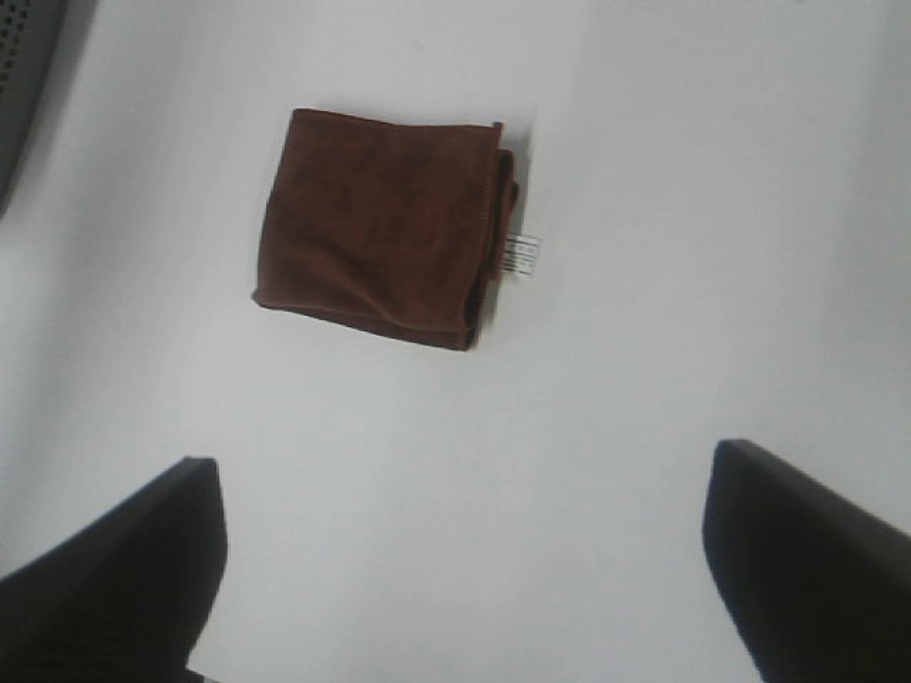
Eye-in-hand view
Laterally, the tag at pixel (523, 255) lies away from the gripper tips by 1.9 inches right.
